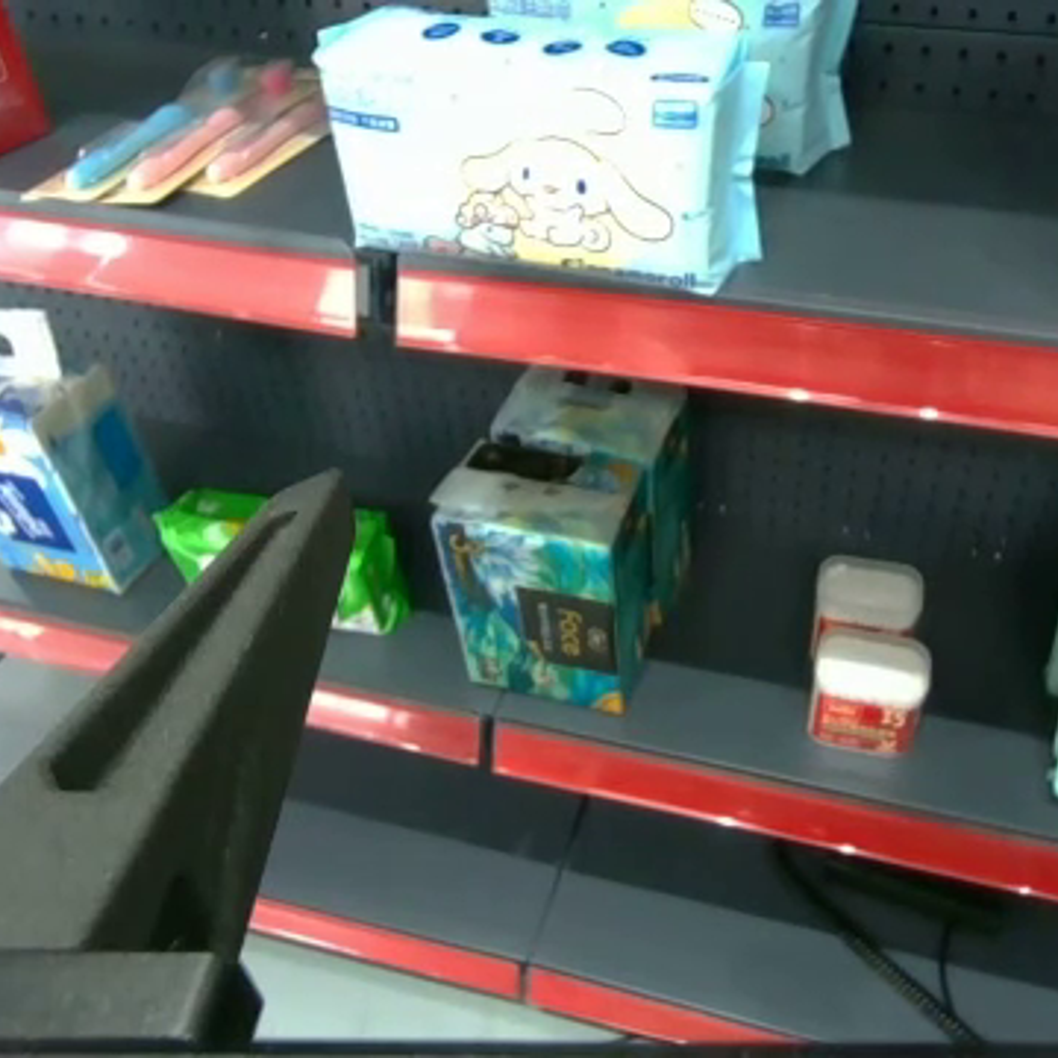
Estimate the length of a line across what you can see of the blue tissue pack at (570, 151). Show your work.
Real size ≈ 20.4 cm
Endpoints: (332, 130), (751, 167)
Size in pixels = √((751 - 332)² + (167 - 130)²) = 421 px
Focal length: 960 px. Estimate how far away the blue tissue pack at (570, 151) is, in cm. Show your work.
Depth = focal length × real size / size in pixels = 960 × 20.4 / 421 = 46.5 cm
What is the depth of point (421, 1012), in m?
1.060
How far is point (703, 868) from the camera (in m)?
1.040
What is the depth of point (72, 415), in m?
0.761
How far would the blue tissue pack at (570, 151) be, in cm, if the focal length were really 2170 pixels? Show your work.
Depth = focal length × real size / size in pixels = 2170 × 20.4 / 421 = 105.1 cm
